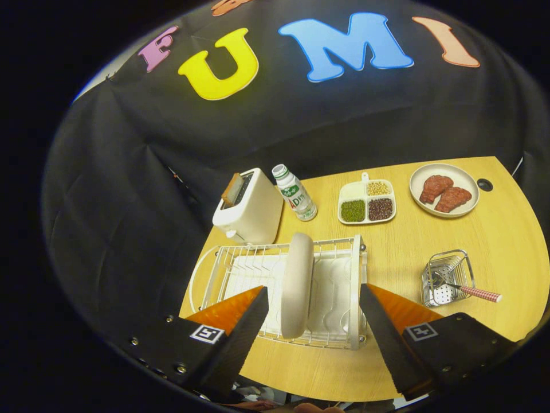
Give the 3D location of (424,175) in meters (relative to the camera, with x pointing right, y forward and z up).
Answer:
(0.431, 0.417, 0.113)

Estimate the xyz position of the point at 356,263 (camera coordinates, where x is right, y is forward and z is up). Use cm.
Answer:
(12.3, 25.8, -10.1)

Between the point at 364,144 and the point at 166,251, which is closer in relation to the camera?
the point at 364,144

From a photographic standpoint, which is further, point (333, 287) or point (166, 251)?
point (166, 251)

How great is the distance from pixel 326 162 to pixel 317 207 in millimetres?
233

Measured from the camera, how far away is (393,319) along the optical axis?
0.07 metres

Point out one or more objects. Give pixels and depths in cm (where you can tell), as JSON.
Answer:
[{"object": "white wire dish rack", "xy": [340, 287]}, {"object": "cream round plate", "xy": [295, 284]}, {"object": "small white bottle", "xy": [294, 193], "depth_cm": 47.3}, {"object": "white toaster", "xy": [248, 209], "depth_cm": 48.1}, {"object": "pale wooden table", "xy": [495, 275]}, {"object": "spoon", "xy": [466, 289], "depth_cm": 15.5}]

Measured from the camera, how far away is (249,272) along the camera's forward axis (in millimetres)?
504

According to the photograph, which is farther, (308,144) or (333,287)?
(308,144)

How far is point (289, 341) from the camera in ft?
1.00

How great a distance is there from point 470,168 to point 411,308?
0.63m

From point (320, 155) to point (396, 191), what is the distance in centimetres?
31.9

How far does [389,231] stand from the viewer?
38.6 centimetres

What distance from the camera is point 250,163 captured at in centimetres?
77.2

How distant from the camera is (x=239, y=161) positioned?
0.78 metres

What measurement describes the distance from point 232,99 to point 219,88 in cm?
7.5

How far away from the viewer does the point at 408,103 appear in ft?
1.29

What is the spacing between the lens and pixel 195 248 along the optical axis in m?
0.94
